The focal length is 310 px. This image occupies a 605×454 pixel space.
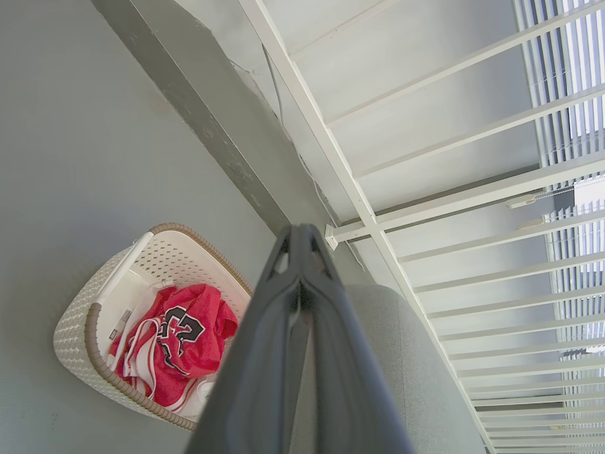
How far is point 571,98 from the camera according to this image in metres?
0.767

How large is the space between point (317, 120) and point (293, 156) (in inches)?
10.25

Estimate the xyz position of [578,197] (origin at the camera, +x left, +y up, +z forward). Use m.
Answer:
(-0.867, 0.092, 0.975)

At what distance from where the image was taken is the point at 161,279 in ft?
1.793

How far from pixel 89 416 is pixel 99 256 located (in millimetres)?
228

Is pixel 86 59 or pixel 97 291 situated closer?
pixel 97 291

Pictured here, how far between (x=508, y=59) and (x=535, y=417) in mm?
1802

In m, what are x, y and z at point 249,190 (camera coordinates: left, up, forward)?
(0.148, 0.103, 0.850)

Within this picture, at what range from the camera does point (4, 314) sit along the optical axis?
35.5 cm

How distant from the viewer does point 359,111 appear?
2.644ft

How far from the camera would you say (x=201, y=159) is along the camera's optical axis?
0.752 m

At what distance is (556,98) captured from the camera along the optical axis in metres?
0.807

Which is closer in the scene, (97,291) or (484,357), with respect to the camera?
(97,291)

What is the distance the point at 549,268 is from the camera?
1.106 metres

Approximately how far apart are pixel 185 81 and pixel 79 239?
41.6cm

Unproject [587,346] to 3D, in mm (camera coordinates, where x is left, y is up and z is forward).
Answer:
(-1212, -509, 1323)

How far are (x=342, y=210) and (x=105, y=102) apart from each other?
3.024ft

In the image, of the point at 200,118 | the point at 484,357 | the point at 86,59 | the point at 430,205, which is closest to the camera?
the point at 86,59

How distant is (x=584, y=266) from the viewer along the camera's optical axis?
110.6cm

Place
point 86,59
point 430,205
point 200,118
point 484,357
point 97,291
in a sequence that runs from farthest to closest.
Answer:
point 484,357 → point 430,205 → point 200,118 → point 86,59 → point 97,291

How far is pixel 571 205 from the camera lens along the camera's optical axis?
99.5 centimetres

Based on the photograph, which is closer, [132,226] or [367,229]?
[132,226]

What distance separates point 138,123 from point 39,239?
1.018ft
